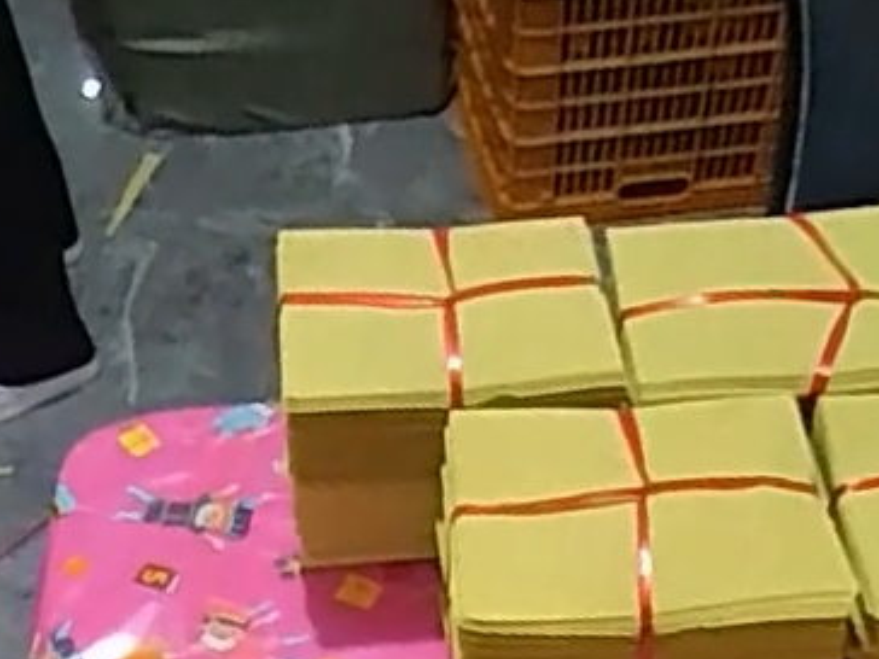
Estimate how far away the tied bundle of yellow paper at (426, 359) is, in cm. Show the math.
Endpoints: (278, 391), (627, 391)
Physical size ≈ 17.9 cm
Size in the image = 627 - 278 = 349 px
Focal length ≈ 1460 px
Depth = focal length × physical size / size in the image = 1460 × 17.9 / 349 = 74.9 cm
